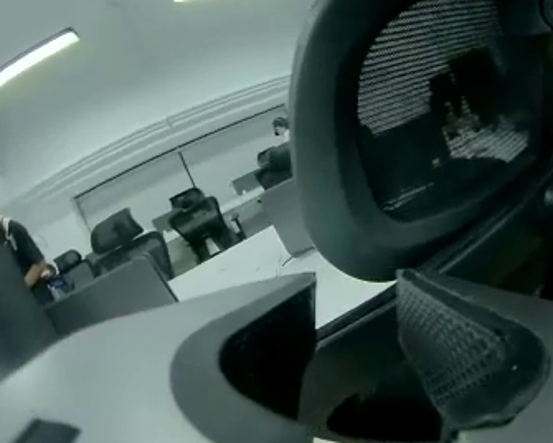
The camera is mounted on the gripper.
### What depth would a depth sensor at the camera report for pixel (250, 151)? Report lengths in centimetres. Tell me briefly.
393 cm from the camera.

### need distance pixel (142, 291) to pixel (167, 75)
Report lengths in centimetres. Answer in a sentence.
They're about 329 cm apart.

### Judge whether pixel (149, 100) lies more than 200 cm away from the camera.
Yes.

